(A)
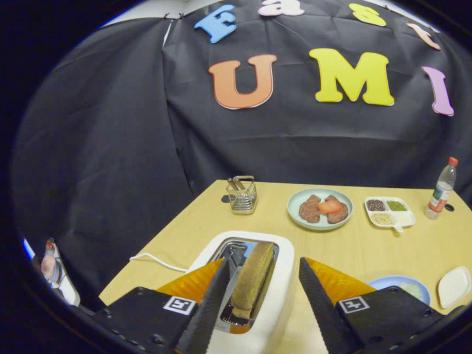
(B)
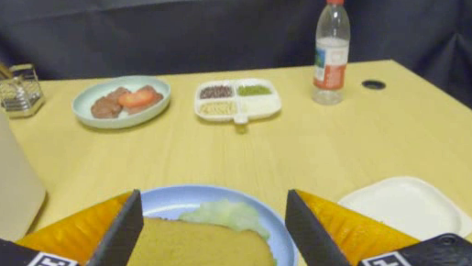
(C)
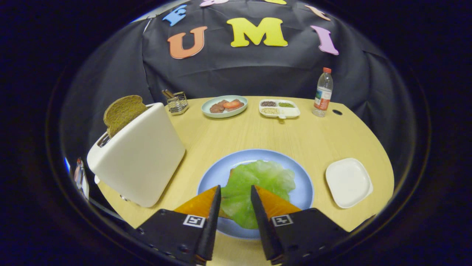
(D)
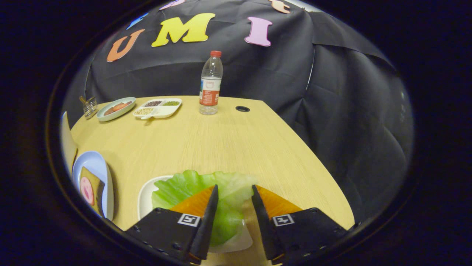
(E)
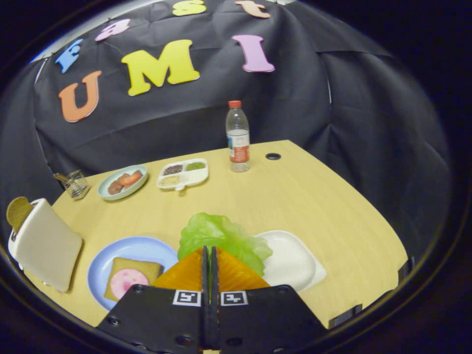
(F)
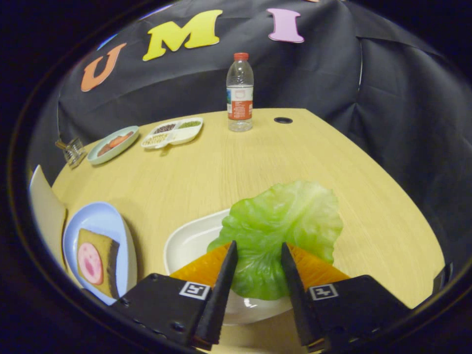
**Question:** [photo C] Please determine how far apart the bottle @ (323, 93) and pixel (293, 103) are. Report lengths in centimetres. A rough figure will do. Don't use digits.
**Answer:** seventeen centimetres

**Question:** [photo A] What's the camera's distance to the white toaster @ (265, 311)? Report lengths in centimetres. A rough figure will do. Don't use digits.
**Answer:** eleven centimetres

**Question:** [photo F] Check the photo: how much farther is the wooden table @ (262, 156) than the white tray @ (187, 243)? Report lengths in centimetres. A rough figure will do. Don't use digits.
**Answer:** fourteen centimetres

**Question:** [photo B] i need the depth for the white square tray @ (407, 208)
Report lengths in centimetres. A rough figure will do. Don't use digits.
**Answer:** twenty-nine centimetres

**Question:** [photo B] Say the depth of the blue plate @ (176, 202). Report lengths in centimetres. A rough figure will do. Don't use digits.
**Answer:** thirty-two centimetres

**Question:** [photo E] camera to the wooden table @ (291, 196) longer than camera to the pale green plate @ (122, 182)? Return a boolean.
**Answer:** false

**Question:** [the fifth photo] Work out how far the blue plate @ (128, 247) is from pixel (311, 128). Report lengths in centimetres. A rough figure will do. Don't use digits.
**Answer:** ninety-eight centimetres

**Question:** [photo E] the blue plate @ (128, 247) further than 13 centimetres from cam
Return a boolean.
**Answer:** true

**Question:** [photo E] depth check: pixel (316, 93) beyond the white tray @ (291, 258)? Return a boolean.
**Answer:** true

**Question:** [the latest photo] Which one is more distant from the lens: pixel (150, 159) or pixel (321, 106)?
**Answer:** pixel (321, 106)

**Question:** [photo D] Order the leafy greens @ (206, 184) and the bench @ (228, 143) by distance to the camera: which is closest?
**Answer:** the leafy greens

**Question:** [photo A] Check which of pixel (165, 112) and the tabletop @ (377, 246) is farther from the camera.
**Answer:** pixel (165, 112)

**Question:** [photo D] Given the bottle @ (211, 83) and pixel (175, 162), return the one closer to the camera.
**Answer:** pixel (175, 162)

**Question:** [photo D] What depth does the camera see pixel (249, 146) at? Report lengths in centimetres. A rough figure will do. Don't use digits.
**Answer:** twenty-eight centimetres

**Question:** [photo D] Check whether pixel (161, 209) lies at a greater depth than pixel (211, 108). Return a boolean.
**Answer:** false

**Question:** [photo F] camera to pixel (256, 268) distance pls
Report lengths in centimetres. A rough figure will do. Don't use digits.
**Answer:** eleven centimetres

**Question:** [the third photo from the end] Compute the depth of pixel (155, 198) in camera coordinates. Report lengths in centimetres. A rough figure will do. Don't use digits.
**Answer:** eleven centimetres

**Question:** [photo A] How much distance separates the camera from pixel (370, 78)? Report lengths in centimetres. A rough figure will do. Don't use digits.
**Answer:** forty-four centimetres

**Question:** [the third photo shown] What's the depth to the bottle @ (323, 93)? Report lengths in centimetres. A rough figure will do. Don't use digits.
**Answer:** thirty-four centimetres

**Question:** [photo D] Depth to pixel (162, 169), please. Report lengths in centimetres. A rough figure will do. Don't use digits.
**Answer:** seventeen centimetres

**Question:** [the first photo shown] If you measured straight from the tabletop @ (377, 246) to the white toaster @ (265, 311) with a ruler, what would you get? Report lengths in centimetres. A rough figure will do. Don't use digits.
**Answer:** thirty-seven centimetres

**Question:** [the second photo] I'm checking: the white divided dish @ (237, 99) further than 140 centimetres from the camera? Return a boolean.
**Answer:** false

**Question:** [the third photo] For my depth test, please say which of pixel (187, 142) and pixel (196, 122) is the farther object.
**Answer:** pixel (196, 122)

